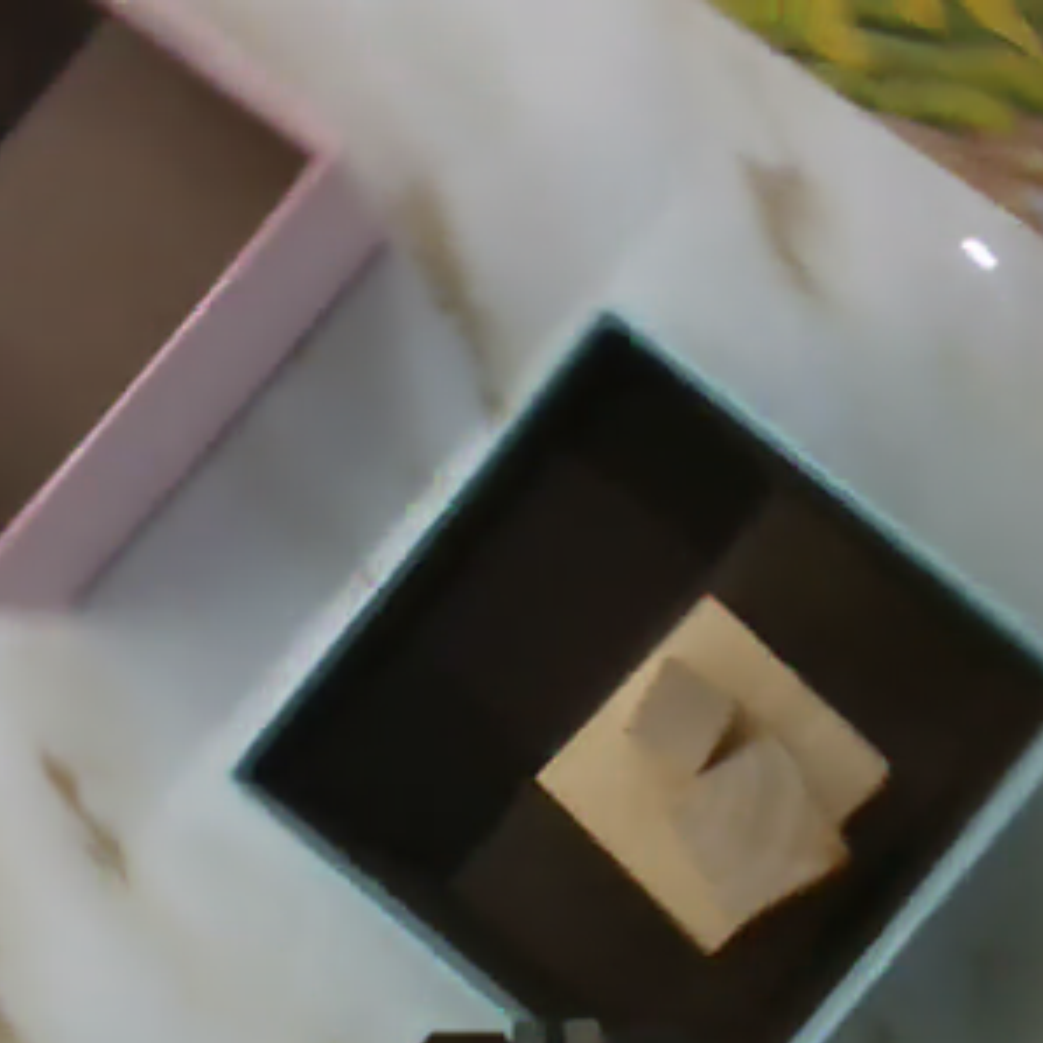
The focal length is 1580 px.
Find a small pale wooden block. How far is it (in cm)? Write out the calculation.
Pixel: (680, 722)
Endpoints: (652, 757), (707, 684)
Apparent size = √((707 - 652)² + (757 - 684)²) = 91 px
Actual size ≈ 2.1 cm
Distance = focal length × actual size / apparent size = 1580 × 2.1 / 91 = 36.5 cm
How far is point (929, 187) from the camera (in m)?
0.43
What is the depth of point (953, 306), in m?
0.43
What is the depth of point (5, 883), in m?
0.43
